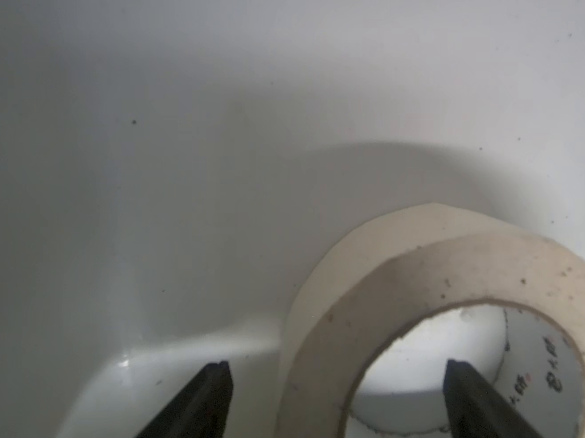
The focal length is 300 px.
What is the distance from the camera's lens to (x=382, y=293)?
0.253ft

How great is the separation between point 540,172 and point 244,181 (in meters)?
0.109

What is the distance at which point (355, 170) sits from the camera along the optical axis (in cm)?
10.4

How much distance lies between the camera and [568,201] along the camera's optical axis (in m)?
0.101

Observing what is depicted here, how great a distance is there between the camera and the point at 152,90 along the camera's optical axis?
0.333 feet

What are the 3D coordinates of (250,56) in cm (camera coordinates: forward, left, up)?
(9.7, 1.3, 4.9)

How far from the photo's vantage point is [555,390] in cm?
9.6

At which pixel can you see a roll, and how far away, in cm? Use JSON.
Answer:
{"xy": [484, 265], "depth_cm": 7.4}

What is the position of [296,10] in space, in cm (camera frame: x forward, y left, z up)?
(9.3, -0.2, 6.2)

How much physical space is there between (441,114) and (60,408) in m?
0.176

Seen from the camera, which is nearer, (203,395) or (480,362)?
(203,395)

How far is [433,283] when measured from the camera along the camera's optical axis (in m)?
0.076

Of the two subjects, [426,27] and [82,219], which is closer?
[426,27]

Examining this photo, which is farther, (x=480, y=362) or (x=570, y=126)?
(x=480, y=362)

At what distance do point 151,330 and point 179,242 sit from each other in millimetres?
35

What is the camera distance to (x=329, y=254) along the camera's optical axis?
110 millimetres

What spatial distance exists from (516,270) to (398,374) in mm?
71

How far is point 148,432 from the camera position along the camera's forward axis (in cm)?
7.2
